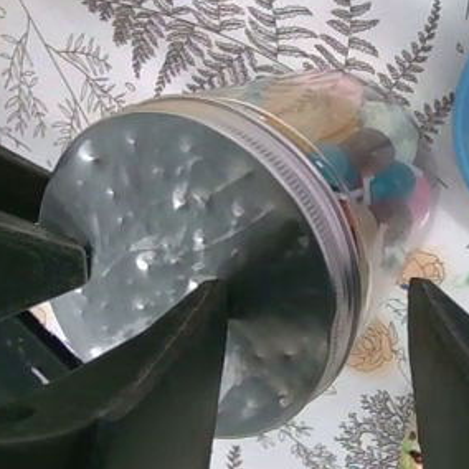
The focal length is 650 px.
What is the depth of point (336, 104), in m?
0.190
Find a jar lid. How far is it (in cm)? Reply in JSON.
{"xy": [182, 192], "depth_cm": 14.6}
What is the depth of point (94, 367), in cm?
9.3
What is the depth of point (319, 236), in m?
0.137
